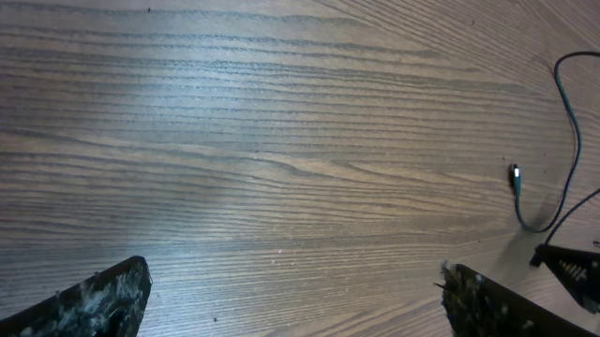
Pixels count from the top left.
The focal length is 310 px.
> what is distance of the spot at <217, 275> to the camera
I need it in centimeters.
24.4 centimeters
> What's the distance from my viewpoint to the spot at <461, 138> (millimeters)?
346 millimeters
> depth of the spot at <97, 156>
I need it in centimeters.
18.9 centimeters
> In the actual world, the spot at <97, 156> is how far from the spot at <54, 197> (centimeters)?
3.4 centimeters
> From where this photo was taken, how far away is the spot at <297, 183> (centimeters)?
26.0 centimeters
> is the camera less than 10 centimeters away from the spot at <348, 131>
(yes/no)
no
